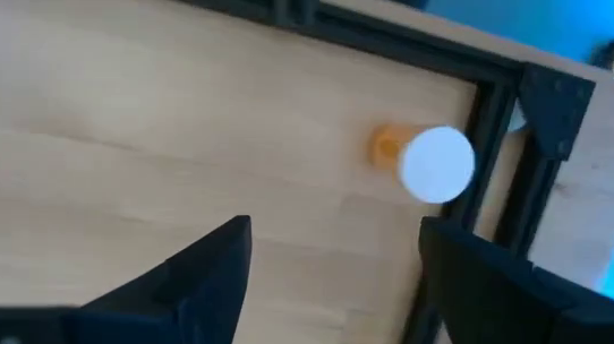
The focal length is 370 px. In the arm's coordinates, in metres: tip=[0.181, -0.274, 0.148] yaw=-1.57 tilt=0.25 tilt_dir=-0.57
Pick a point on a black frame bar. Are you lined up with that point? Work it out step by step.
Black frame bar: at (284, 6)
Going straight down, the gripper lands at: (287, 165)
Error right in the image ≈ -0.003 m
Error up in the image ≈ 0.099 m
Image right, in the arm's axes = (cos(yaw), sin(yaw)) = (cos(-1.57), sin(-1.57)) = (0.001, -1.000)
Image up, in the arm's axes = (-sin(yaw), cos(yaw)) = (1.000, 0.001)
Move = error right * image right + error up * image up = -0.003 * (0.001, -1.000) + 0.099 * (1.000, 0.001) = (0.099, 0.003) m
Target = tip + move = (0.181, -0.274) + (0.099, 0.003) = (0.280, -0.271) m
Length of the move = sqrt(0.099^2 + 0.003^2) = 0.099 m
Lined up (within 0.02 m)? 0.099 >= 0.02, so no
